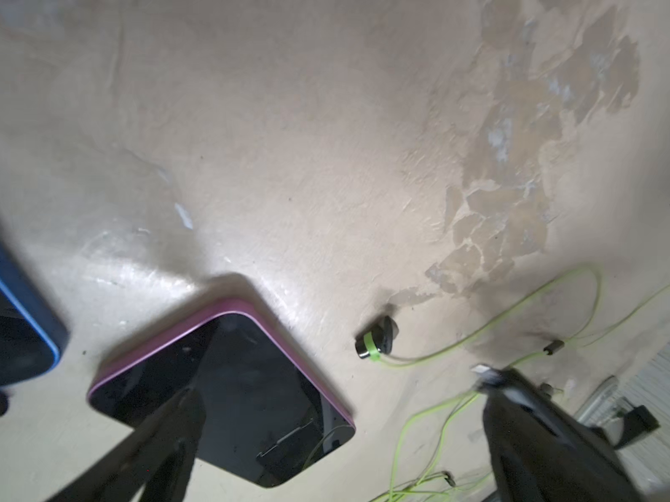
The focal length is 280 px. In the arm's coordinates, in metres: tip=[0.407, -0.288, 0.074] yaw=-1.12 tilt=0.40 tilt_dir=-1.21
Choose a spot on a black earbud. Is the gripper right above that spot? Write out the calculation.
Black earbud: at (374, 343)
Spot straight below the gripper: (307, 306)
Error right in the image ≈ 0.034 m
Error up in the image ≈ -0.030 m
Image right, in the arm's axes = (cos(yaw), sin(yaw)) = (cos(-1.12), sin(-1.12)) = (0.436, -0.900)
Image up, in the arm's axes = (-sin(yaw), cos(yaw)) = (0.900, 0.436)
Move = error right × image right + error up × image up = 0.034 × (0.436, -0.900) + (-0.030) × (0.900, 0.436) = (-0.012, -0.044) m
New position = tip + move = (0.407, -0.288) + (-0.012, -0.044) = (0.395, -0.332) m
Distance to move = √((-0.012)² + (-0.044)²) = 0.046 m
Lined up (within 0.02 m)? 0.046 ≥ 0.02, so no
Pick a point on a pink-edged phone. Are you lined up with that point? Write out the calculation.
Pink-edged phone: at (228, 393)
Spot straight below the gripper: (307, 306)
Error right in the image ≈ -0.042 m
Error up in the image ≈ -0.034 m
Image right, in the arm's axes = (cos(yaw), sin(yaw)) = (cos(-1.12), sin(-1.12)) = (0.436, -0.900)
Image up, in the arm's axes = (-sin(yaw), cos(yaw)) = (0.900, 0.436)
Move = error right × image right + error up × image up = -0.042 × (0.436, -0.900) + (-0.034) × (0.900, 0.436) = (-0.049, 0.023) m
New position = tip + move = (0.407, -0.288) + (-0.049, 0.023) = (0.358, -0.265) m
Distance to move = √((-0.049)² + 0.023²) = 0.054 m
Lined up (within 0.02 m)? 0.054 ≥ 0.02, so no
